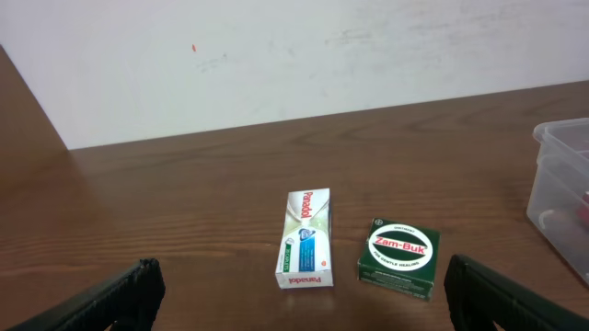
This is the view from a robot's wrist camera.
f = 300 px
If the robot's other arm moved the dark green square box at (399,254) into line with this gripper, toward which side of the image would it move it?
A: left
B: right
A
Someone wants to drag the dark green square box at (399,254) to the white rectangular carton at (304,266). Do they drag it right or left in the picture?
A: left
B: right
A
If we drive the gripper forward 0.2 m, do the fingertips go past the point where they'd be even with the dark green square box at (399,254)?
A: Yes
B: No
A
